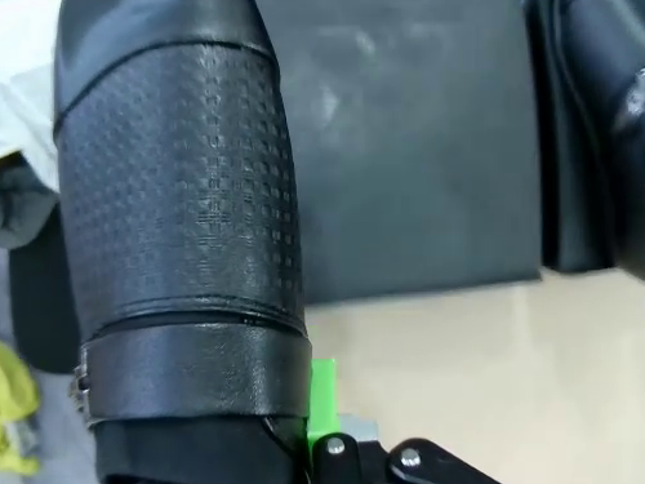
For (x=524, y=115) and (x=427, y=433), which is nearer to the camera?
(x=524, y=115)

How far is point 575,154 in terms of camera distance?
298 mm

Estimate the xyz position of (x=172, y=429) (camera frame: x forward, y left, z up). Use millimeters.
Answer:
(96, 34, -42)

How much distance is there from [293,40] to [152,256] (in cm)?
21.8

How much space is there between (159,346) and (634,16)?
12.56 inches

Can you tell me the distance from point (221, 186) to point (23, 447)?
1.412m

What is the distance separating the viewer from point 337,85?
0.283 m

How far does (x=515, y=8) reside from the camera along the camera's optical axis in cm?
28.2

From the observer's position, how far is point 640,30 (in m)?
0.226

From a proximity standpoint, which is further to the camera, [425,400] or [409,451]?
[425,400]

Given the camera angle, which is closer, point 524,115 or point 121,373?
point 121,373

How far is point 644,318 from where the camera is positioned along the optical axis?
37.8cm

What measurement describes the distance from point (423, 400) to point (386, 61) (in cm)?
26.0

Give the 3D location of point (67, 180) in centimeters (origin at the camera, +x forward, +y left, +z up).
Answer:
(11.7, 7.0, 1.8)

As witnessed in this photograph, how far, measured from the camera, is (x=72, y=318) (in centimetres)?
84.2

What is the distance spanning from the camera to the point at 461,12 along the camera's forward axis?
0.916 ft

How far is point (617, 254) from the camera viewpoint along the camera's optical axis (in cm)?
28.5

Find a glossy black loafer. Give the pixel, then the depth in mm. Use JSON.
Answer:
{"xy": [183, 204], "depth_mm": 107}
